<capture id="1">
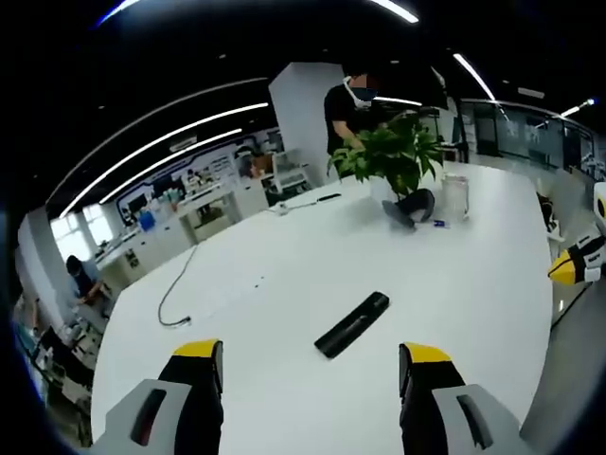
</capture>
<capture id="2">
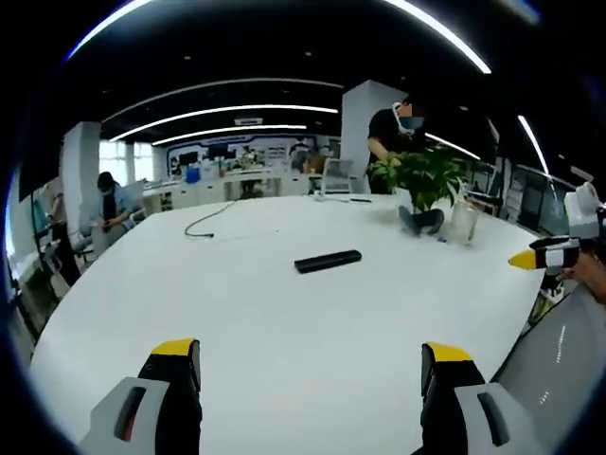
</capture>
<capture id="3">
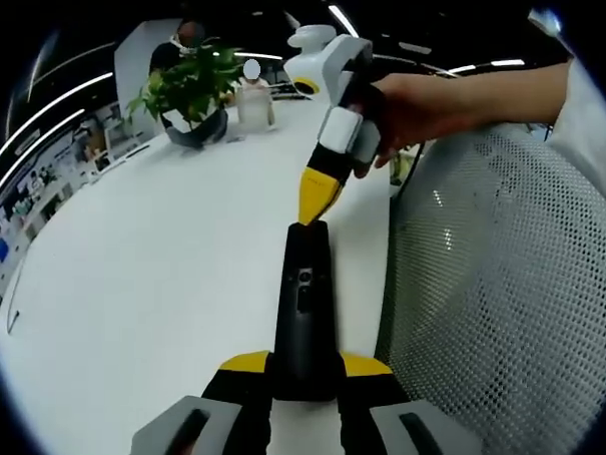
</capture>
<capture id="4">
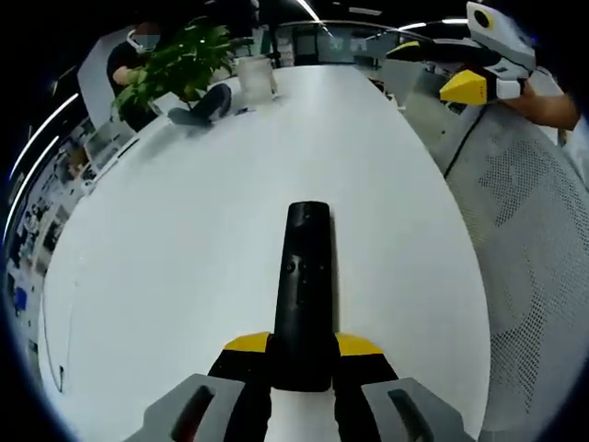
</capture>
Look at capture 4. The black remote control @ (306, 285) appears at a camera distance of 5 inches.
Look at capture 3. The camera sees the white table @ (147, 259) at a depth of 8 inches.
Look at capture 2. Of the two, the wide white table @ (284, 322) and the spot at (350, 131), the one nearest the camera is the wide white table @ (284, 322).
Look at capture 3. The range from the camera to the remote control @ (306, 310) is 5 inches.
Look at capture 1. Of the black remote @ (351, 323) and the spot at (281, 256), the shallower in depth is the black remote @ (351, 323).
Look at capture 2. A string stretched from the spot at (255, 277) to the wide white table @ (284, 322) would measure 5 inches.
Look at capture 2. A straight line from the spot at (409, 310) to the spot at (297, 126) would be 195 inches long.
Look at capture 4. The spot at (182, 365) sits 5 inches from the camera.
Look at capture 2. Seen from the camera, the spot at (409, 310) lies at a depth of 11 inches.
